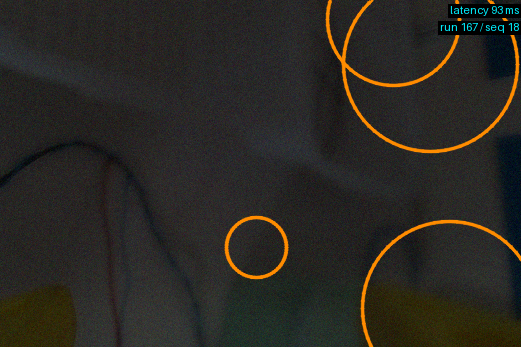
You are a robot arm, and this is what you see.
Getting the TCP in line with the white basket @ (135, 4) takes 7.0 cm to the left and 3.0 cm up.
